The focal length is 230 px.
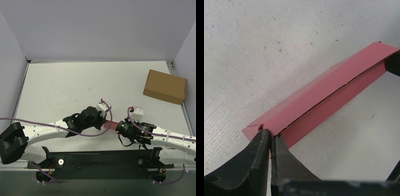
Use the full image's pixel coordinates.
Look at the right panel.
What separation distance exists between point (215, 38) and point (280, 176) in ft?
0.719

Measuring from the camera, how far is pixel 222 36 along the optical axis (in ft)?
0.835

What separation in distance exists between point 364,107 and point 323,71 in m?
0.064

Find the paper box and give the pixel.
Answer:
[325,97]

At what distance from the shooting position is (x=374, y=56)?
0.614 feet

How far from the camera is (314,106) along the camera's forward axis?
0.534 ft

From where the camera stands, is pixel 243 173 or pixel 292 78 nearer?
pixel 243 173

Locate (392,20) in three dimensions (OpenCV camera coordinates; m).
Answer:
(0.114, -0.098, 0.306)

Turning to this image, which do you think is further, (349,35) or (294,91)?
(349,35)

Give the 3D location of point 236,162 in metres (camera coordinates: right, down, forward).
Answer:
(-0.026, 0.026, 0.088)

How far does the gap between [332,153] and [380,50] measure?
4.85 inches

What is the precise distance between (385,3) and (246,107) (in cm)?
22.1

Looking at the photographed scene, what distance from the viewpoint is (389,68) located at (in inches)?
7.64

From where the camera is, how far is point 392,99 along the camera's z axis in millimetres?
285

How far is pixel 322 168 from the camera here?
0.252m

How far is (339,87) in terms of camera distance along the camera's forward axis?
170mm

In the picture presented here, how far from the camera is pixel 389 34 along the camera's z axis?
301 mm
